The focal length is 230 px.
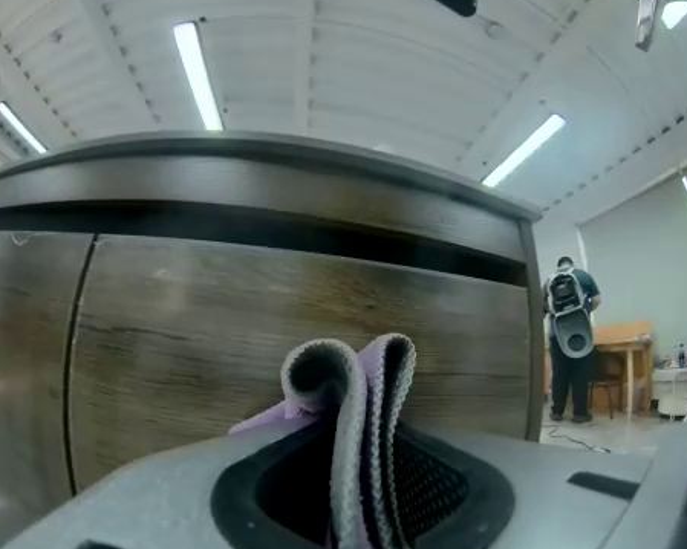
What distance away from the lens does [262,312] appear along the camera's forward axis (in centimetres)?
13.8

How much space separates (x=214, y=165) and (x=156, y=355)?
142 millimetres

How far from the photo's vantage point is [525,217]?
199 mm

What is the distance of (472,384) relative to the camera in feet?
0.469

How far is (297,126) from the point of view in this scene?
7.533ft

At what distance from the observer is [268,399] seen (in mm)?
123

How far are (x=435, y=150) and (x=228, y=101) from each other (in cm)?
240.0

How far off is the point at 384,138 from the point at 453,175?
2.787 m

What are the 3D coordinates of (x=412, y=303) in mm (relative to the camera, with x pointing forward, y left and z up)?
(154, -47, -20)

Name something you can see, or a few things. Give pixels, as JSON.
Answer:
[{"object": "purple cloth", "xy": [360, 392]}]

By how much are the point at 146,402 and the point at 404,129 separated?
2909 mm

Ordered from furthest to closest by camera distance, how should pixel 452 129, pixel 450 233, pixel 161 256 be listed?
pixel 452 129
pixel 450 233
pixel 161 256

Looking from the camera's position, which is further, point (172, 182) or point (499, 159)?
point (499, 159)

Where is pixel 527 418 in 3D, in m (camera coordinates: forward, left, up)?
(0.140, -0.154, -0.117)

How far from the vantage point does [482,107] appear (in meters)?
1.866

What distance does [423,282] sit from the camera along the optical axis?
0.161 meters

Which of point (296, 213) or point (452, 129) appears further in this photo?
point (452, 129)

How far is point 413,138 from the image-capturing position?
2.431m
